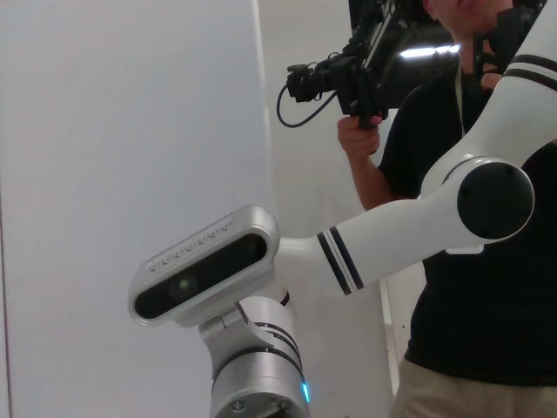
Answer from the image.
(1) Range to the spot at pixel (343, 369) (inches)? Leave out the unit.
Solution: 64.7
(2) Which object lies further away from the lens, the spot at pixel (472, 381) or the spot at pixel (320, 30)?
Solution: spot at pixel (320, 30)
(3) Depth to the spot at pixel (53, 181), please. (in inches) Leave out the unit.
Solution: 30.0
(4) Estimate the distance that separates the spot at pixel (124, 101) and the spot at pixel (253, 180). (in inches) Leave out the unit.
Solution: 8.7
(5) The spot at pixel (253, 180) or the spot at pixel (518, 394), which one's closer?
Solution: spot at pixel (253, 180)
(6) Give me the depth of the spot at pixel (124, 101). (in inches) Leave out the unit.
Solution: 30.7
